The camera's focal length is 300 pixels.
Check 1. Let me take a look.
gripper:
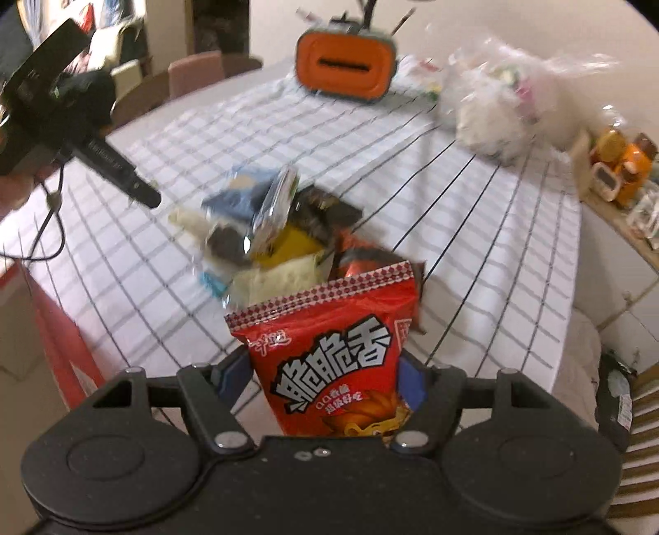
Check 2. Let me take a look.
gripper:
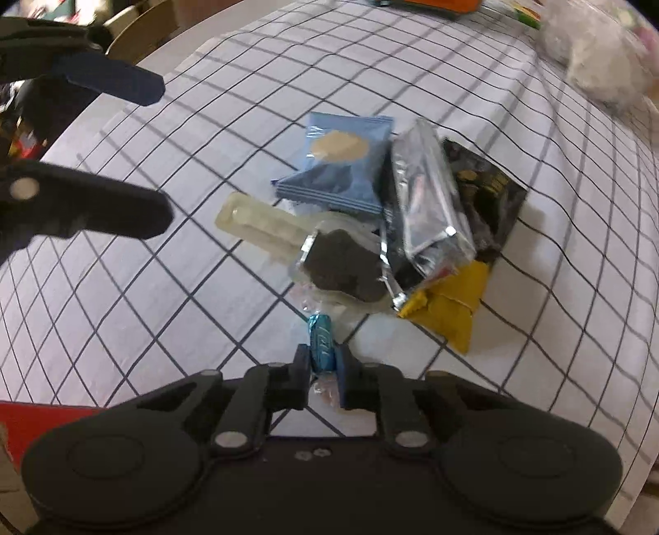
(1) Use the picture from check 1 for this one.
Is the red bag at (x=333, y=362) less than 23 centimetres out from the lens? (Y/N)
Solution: Y
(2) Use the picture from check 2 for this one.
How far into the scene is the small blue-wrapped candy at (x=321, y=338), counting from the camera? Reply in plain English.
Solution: From the lens, the small blue-wrapped candy at (x=321, y=338) is about 13.9 centimetres away.
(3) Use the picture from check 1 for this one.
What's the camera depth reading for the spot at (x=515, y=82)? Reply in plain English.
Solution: Along the camera's viewing axis, the spot at (x=515, y=82) is 35.7 centimetres out.
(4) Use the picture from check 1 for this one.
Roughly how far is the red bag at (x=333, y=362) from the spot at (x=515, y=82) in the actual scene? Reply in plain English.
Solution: The segment joining the red bag at (x=333, y=362) and the spot at (x=515, y=82) has a length of 53.4 centimetres.
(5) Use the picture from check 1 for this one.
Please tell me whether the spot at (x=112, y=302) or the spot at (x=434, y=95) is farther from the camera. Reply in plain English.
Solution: Comparing how far the spot at (x=112, y=302) and the spot at (x=434, y=95) are from the camera, the farther is the spot at (x=434, y=95).
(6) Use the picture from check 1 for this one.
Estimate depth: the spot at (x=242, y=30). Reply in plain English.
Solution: The camera sees the spot at (x=242, y=30) at a depth of 231.6 centimetres.
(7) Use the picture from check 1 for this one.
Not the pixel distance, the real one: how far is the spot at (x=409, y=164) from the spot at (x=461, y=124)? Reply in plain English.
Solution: Straight-line distance, the spot at (x=409, y=164) to the spot at (x=461, y=124): 16.0 centimetres.
